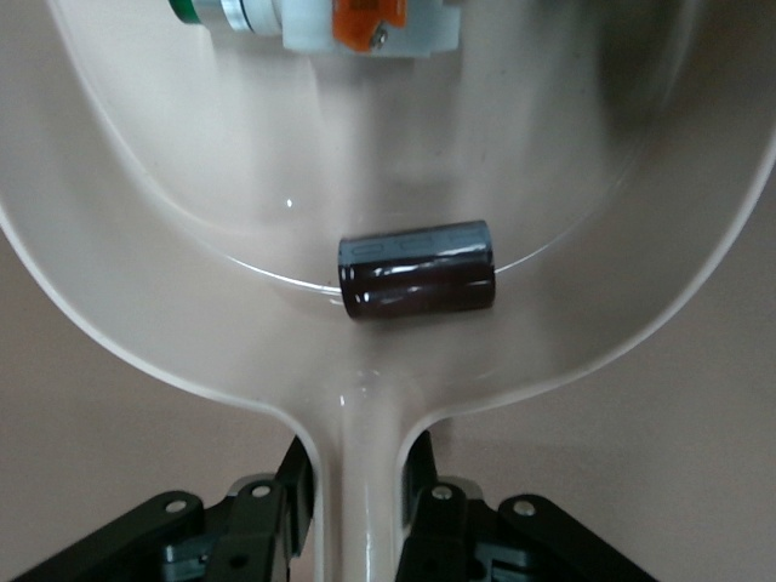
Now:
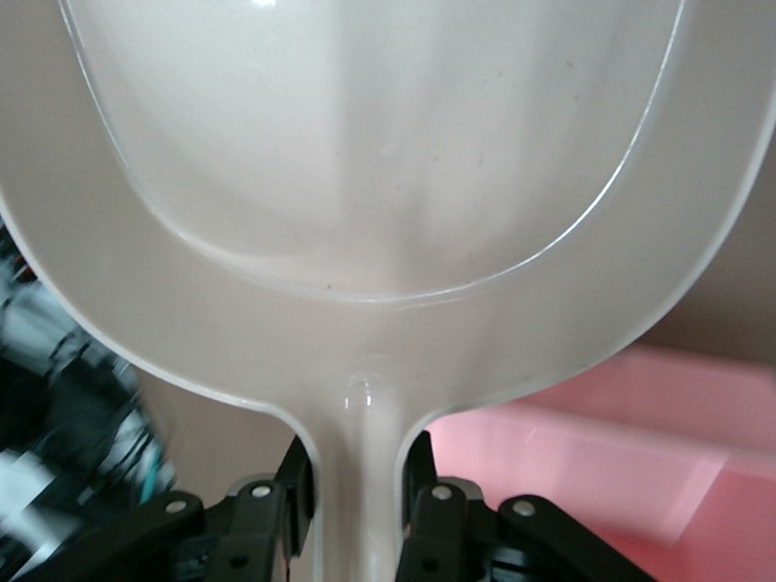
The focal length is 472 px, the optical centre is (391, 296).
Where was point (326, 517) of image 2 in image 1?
moved
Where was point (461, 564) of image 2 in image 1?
on the gripper
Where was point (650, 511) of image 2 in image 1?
out of view
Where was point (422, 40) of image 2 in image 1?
out of view
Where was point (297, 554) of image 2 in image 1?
on the gripper
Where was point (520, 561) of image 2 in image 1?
on the gripper
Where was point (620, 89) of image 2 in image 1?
out of view
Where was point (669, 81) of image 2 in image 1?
out of view
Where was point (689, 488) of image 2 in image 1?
out of view
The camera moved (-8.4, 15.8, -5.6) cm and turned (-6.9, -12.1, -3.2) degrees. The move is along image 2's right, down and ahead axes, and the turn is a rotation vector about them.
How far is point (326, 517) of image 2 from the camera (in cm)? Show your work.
Match in image 1: it moved, so can't triangulate
Estimated depth ~ 13.3 cm
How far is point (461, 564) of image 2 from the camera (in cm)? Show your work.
Match in image 1: it moves with the camera, so can't triangulate
Estimated depth ~ 8.6 cm
